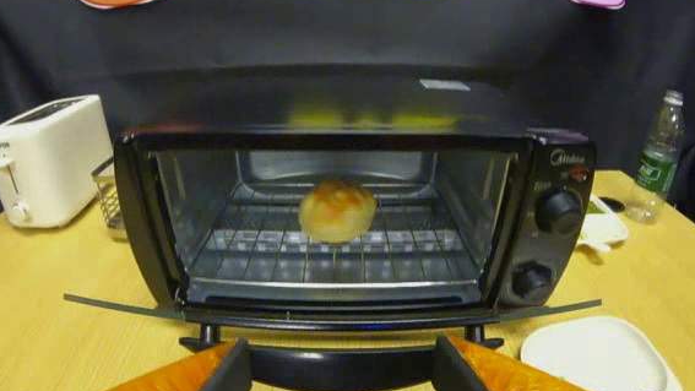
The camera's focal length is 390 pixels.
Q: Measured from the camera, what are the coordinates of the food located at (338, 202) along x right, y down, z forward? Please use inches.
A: (-0.3, 0.8, 12.9)
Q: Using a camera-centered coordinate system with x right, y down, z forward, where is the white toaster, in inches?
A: (-15.3, -1.7, 15.4)
